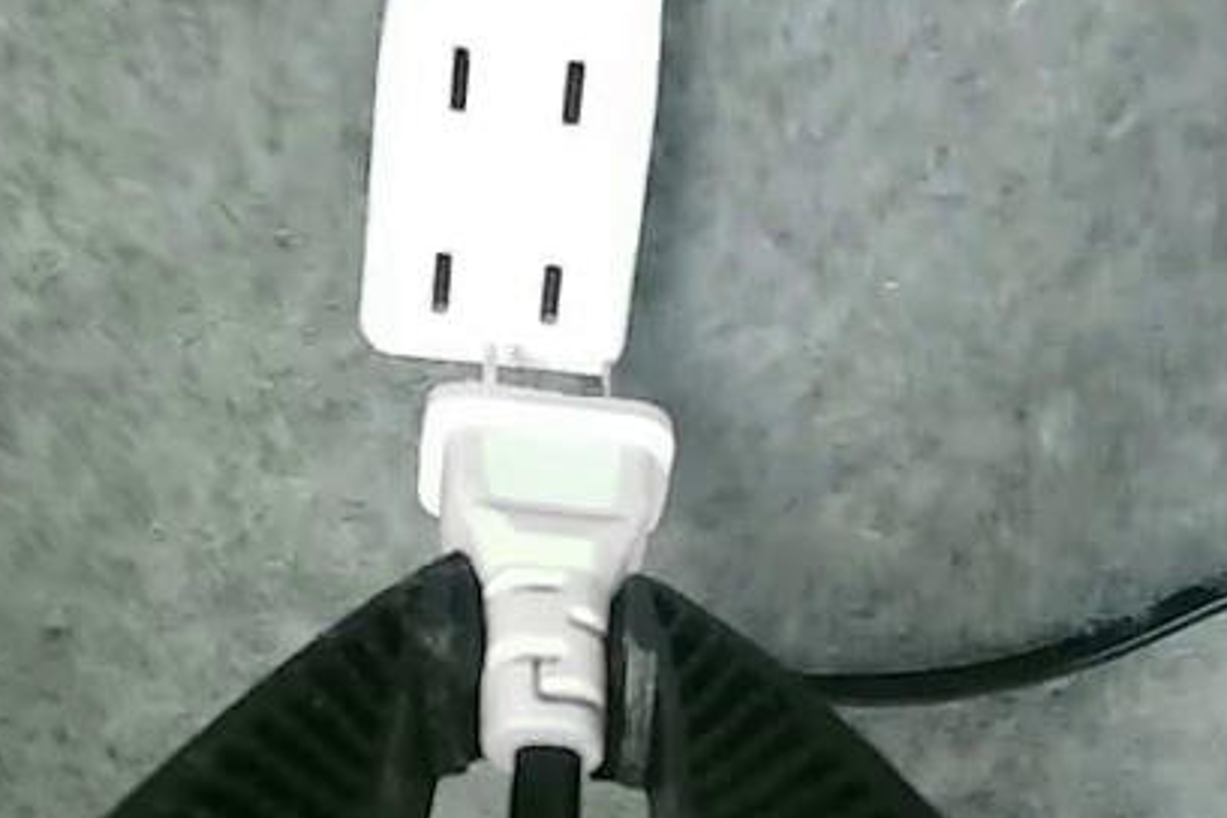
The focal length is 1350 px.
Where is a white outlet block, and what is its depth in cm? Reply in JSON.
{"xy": [512, 124], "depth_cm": 14.2}
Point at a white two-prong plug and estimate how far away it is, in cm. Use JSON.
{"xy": [542, 494], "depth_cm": 13.6}
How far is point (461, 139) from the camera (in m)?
0.14
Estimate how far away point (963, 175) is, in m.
0.17
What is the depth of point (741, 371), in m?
0.18
